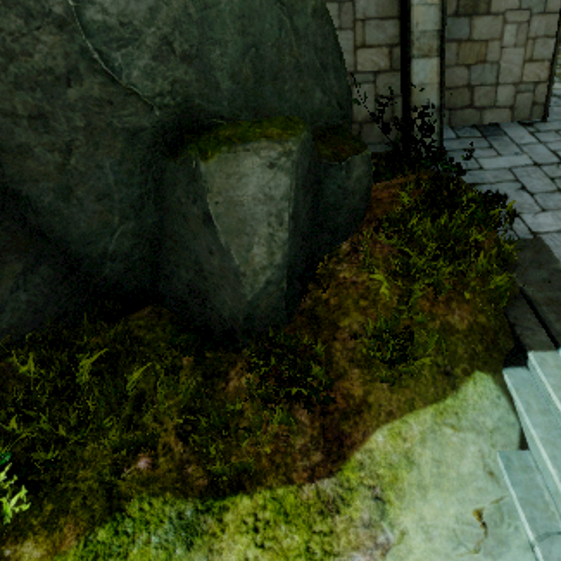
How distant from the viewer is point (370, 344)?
5.69 meters

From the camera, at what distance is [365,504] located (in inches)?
200

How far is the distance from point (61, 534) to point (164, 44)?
404cm

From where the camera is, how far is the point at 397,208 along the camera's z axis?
6982 millimetres

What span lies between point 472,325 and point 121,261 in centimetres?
377

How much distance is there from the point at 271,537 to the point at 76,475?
171 centimetres

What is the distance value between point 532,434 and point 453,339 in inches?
48.0

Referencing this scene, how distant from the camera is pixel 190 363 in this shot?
20.2ft

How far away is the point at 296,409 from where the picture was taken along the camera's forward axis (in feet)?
18.5

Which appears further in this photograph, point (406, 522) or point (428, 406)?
point (428, 406)

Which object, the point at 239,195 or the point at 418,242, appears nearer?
the point at 239,195

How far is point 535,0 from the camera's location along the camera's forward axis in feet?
27.6

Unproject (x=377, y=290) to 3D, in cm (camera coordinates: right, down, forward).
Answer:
(111, 10, 614)

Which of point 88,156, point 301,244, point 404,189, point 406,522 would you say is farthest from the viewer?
point 404,189

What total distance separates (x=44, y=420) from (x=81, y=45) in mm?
3181

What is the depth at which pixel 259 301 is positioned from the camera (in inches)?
223

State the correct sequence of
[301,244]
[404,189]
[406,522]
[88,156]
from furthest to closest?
[404,189]
[301,244]
[88,156]
[406,522]

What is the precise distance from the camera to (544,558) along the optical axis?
4376 millimetres

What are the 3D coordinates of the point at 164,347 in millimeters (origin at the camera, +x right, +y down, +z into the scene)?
(-1134, 655, 6317)

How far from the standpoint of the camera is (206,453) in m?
5.41

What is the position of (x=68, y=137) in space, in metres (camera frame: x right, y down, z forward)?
(-1.80, -1.30, 5.19)

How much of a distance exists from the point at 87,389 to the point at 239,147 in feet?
8.54
